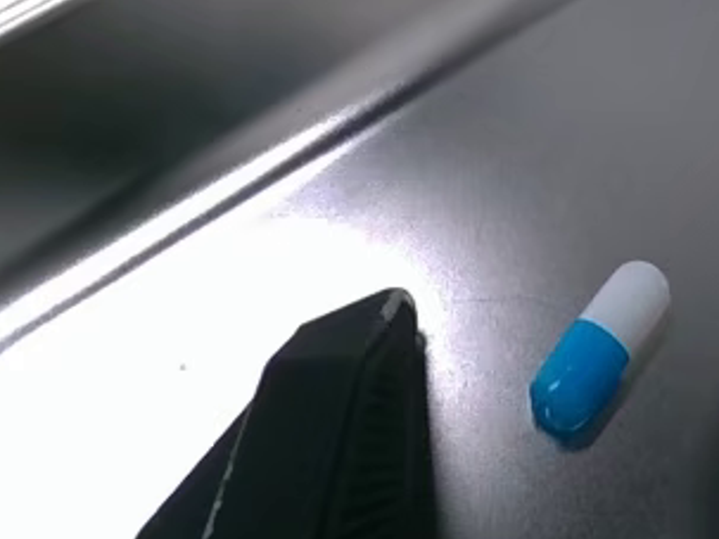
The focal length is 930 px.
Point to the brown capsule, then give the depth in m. I can't answer that: there isn't a brown capsule in the photo.
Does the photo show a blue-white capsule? Yes.
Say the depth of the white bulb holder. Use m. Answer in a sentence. I'd need a view that shows the white bulb holder, and this one doesn't.
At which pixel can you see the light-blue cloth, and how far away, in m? There isn't a light-blue cloth in this view.
